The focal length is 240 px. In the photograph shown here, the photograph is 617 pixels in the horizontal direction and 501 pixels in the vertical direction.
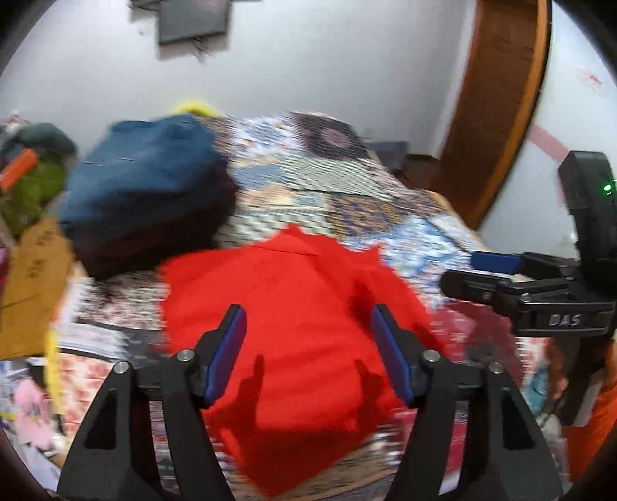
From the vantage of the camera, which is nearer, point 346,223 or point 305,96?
point 346,223

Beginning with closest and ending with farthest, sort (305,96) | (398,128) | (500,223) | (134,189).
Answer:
(134,189) < (500,223) < (305,96) < (398,128)

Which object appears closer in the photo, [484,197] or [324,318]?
[324,318]

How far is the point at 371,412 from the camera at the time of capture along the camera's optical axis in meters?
0.149

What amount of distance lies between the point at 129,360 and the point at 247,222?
28.0cm

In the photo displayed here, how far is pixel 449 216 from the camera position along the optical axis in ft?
1.336

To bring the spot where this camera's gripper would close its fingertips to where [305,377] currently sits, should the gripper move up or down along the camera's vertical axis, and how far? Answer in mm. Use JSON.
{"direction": "down", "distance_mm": 68}

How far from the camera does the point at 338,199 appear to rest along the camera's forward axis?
469 millimetres

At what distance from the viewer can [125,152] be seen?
235mm

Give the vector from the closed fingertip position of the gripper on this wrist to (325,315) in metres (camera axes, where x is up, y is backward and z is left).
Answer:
(-0.030, -0.087, -0.015)

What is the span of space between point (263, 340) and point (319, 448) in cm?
10.6

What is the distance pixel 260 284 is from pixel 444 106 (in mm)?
2250

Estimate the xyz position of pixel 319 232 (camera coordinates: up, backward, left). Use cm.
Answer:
(2.6, -39.8, -1.8)

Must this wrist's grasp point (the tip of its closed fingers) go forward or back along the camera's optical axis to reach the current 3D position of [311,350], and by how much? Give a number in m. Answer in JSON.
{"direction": "forward", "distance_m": 0.054}

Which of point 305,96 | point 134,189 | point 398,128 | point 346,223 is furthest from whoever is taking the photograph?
point 398,128

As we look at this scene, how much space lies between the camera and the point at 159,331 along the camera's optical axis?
0.247 m

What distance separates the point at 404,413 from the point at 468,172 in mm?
2034

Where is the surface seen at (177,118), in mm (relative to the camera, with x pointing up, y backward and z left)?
(197, -277, 200)

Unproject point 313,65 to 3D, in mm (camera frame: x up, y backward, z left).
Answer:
(1102, -1114, -24)

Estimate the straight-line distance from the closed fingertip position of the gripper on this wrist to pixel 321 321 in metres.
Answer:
0.089

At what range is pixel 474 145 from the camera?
1.430 metres

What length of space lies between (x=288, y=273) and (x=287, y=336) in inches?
3.14

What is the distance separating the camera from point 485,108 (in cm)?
118.7

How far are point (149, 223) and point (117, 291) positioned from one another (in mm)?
132

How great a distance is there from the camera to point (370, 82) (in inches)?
50.83

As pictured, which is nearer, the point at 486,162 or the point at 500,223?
the point at 500,223

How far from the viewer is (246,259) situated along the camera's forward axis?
27.3 centimetres
